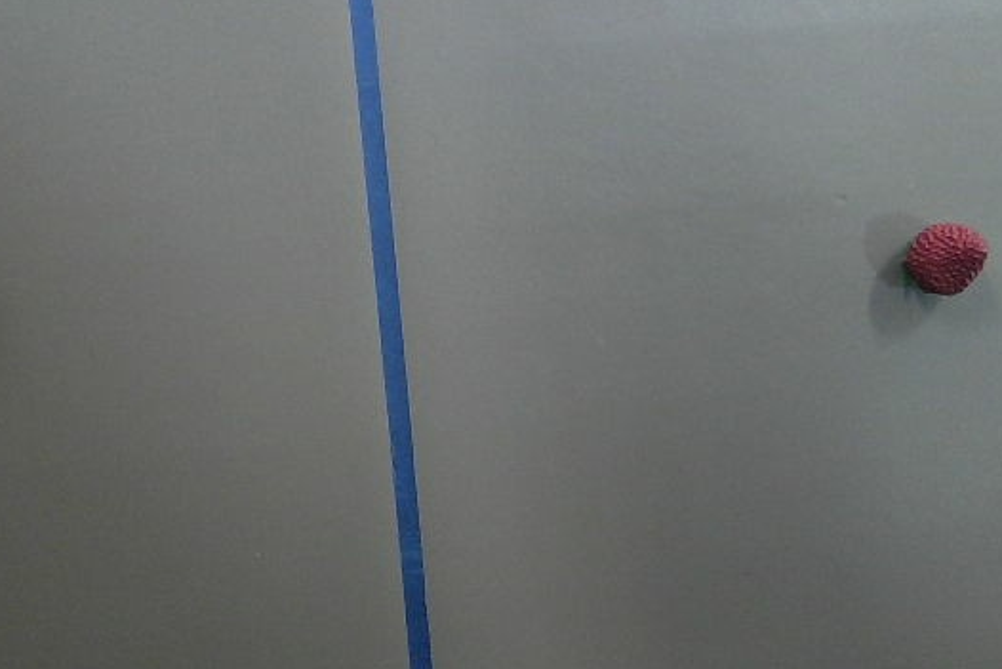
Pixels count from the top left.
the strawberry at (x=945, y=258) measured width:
3.1 centimeters.
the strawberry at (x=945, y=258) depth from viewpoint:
37.3 centimeters.
